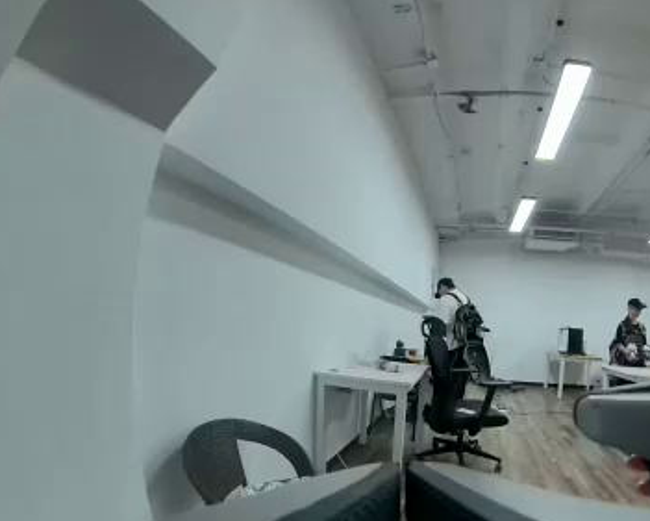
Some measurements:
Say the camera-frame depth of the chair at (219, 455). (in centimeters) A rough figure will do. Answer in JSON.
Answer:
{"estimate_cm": 87}
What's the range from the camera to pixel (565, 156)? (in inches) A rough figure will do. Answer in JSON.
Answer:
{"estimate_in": 110}
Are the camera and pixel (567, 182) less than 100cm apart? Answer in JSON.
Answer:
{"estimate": false}
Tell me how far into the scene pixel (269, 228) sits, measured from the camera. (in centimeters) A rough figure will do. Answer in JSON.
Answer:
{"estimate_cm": 139}
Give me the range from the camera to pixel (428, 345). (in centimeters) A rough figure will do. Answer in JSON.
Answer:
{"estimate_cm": 186}
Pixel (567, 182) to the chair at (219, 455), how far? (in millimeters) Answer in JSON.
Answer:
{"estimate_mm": 5004}
